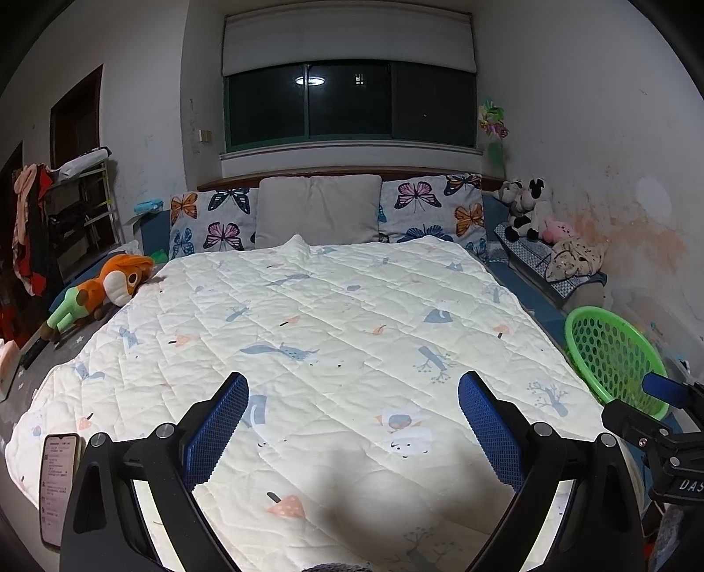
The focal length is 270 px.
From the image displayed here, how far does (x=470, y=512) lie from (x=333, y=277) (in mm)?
428

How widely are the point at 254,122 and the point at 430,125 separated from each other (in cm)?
141.4

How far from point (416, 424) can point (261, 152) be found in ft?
6.852

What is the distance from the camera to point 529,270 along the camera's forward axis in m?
1.090

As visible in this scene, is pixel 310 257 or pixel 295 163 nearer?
pixel 310 257

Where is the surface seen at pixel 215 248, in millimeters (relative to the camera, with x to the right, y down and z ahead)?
(-650, -243, 1170)

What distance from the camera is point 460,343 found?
0.333 meters

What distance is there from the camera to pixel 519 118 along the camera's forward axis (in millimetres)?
1162

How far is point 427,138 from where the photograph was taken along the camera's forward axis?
71.84 inches

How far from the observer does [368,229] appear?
1204mm

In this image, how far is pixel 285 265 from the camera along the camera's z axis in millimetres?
553

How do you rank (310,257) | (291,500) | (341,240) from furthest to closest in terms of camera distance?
(341,240)
(310,257)
(291,500)

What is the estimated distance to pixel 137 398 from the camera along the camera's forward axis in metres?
0.244

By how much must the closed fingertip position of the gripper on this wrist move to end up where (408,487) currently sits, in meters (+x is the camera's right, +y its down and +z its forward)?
(0.047, 0.118, 0.049)

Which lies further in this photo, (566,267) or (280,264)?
(566,267)

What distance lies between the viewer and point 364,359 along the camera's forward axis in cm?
31.7

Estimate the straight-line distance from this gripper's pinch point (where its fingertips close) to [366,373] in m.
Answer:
0.174

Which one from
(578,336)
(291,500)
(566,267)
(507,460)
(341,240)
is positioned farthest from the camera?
(341,240)

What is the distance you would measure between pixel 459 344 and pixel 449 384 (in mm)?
73

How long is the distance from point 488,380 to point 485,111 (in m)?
1.583

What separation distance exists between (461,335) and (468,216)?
105.5 cm

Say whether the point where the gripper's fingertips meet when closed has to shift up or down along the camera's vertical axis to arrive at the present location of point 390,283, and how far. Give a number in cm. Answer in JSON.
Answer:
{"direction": "up", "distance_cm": 6.3}

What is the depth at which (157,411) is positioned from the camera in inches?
9.19

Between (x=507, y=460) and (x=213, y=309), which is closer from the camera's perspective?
(x=507, y=460)

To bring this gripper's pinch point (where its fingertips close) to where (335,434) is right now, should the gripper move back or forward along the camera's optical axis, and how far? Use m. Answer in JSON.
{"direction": "forward", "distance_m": 0.099}

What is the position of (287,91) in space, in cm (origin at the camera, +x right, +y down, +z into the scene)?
(-49.6, -163.6, 162.4)

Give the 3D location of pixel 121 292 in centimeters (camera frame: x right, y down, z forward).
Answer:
(-49.4, -1.6, 42.7)
